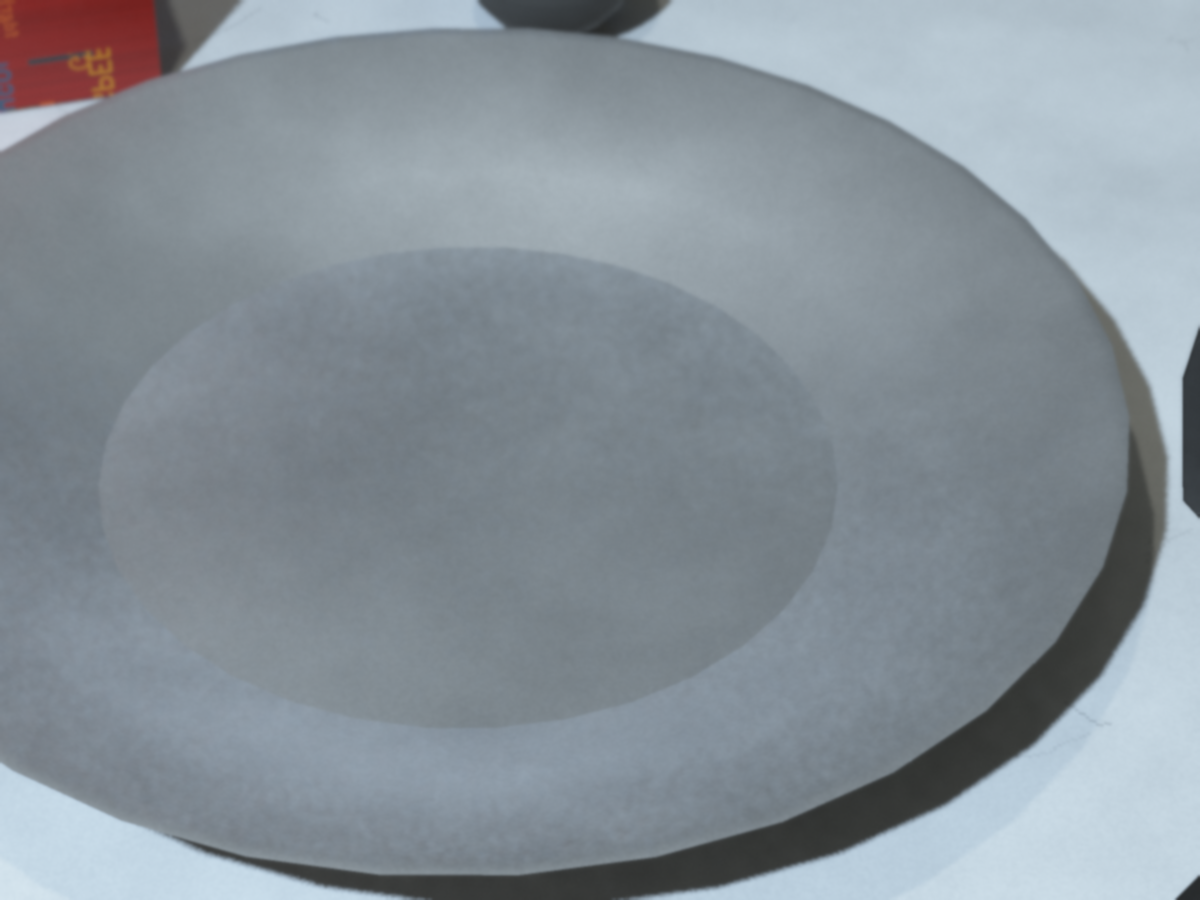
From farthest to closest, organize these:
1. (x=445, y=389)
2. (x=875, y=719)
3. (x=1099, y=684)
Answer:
(x=445, y=389)
(x=1099, y=684)
(x=875, y=719)

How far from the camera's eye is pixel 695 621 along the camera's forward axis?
480 millimetres

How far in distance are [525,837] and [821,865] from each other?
0.052 meters

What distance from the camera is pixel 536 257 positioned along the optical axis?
55.7cm

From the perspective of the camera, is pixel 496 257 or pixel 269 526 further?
pixel 496 257

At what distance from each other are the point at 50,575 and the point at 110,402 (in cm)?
5.0

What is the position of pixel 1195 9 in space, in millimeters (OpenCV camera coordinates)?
(133, -99, 639)

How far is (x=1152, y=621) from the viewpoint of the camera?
0.487 m

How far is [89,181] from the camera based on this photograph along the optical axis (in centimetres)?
55.0

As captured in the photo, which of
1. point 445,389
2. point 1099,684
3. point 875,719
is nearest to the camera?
point 875,719

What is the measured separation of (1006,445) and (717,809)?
0.107 m

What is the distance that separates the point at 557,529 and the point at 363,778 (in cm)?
7.2

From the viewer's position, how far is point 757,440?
516mm

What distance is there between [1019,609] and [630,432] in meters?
0.090

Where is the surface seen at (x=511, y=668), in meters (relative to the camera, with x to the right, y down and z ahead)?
(-0.015, 0.036, 0.470)

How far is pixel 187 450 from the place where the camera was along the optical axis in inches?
20.13

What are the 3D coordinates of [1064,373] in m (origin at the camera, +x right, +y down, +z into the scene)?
(0.082, -0.014, 0.505)

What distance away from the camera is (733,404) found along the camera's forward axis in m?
0.524

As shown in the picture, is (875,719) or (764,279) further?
(764,279)

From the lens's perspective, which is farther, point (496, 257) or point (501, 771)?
point (496, 257)

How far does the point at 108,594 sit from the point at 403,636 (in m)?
0.051

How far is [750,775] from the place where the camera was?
433 mm

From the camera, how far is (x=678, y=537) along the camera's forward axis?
496 mm
